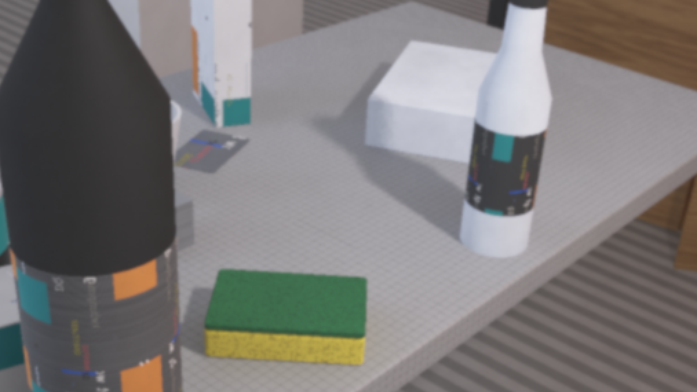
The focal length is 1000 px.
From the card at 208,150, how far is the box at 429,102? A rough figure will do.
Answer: Approximately 226 millimeters.
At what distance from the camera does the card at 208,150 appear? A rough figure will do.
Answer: Approximately 1005 millimeters.
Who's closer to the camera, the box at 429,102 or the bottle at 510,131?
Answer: The bottle.
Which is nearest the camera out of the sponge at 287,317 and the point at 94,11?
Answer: The point at 94,11.
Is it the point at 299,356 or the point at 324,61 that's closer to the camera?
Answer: The point at 299,356.
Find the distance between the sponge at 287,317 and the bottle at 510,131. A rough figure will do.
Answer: Approximately 238 millimeters.
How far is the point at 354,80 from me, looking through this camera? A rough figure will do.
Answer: Approximately 1195 millimeters.
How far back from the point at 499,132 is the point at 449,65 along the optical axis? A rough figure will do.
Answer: Approximately 308 millimeters.
